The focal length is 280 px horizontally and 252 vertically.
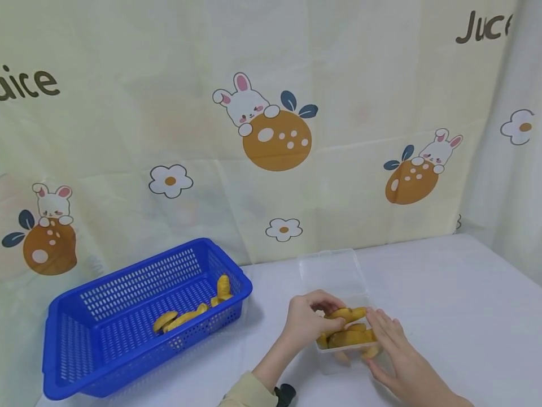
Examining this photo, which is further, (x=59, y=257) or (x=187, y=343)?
(x=59, y=257)

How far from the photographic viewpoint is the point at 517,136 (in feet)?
2.107

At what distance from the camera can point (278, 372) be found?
39.6cm

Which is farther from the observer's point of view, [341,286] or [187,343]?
[341,286]

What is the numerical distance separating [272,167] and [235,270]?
25.6cm

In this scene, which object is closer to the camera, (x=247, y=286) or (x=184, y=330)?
(x=184, y=330)

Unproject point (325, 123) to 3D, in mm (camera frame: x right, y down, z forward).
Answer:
(104, -171, 529)

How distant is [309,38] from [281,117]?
0.469 feet

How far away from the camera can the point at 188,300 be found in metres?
0.669

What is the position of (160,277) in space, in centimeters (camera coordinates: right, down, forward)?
(-27.2, 20.3, 69.6)

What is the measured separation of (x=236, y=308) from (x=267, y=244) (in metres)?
0.207

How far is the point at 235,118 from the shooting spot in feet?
1.675

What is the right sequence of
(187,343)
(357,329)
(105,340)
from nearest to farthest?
(357,329)
(187,343)
(105,340)

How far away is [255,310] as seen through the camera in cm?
62.5

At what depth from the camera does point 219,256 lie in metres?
0.643

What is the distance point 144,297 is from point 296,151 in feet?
1.726

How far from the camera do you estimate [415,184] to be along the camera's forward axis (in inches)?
25.31

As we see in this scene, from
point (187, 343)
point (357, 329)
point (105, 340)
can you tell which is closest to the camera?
point (357, 329)

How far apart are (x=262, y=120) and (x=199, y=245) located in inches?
15.74

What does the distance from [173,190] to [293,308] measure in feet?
1.227

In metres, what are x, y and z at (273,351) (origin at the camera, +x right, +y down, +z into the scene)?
(0.003, 0.242, 0.410)

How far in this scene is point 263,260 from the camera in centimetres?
76.8

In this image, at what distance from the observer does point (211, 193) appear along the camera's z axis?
62.7cm
